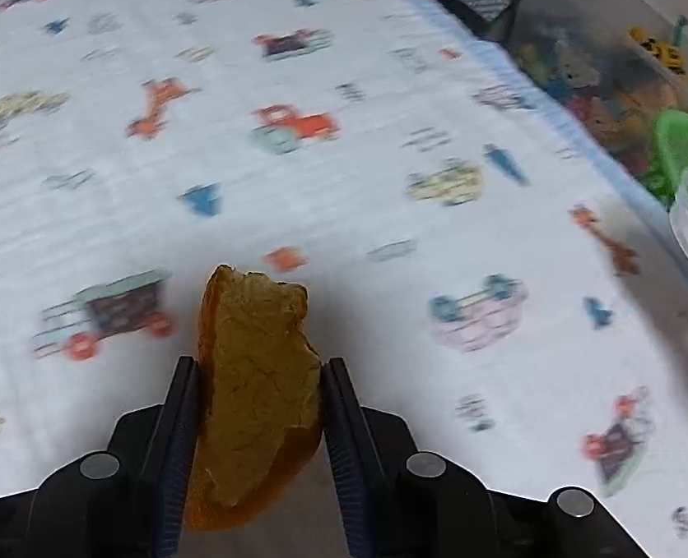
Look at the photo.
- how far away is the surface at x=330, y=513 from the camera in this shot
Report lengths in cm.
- 15.5 cm.
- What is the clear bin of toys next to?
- The white patterned cloth
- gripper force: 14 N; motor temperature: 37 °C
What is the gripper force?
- The gripper force is 14 N.
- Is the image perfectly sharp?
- No, the image looks somewhat soft and blurry.
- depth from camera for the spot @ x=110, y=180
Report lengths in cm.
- 20.5 cm.
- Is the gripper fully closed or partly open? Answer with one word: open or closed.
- Open
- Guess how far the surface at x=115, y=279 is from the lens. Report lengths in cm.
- 18.0 cm.
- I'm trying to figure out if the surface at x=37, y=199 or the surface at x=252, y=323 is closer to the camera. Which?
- The surface at x=252, y=323.
